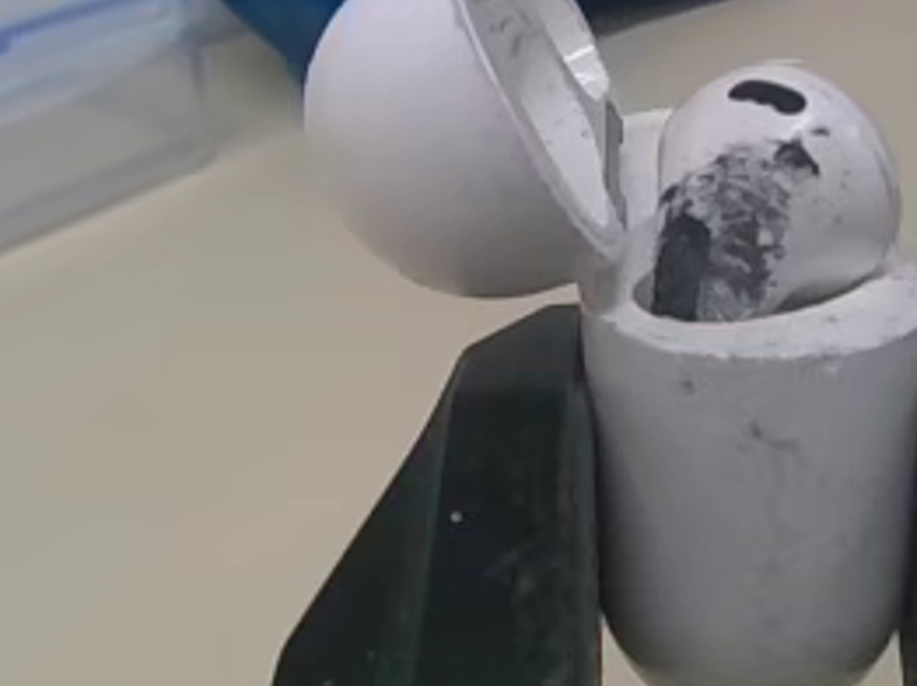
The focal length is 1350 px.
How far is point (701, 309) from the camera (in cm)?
7.4
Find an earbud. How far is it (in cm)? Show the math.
Location: (782, 204)
Opposite edges: (663, 192), (897, 192)
Apparent span = 897 − 663 = 234 px
Physical span ≈ 1.4 cm
Depth = focal length × physical span ÷ apparent span = 1350 × 1.4 ÷ 234 = 8.1 cm
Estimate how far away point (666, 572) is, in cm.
7.7
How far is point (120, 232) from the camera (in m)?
0.474
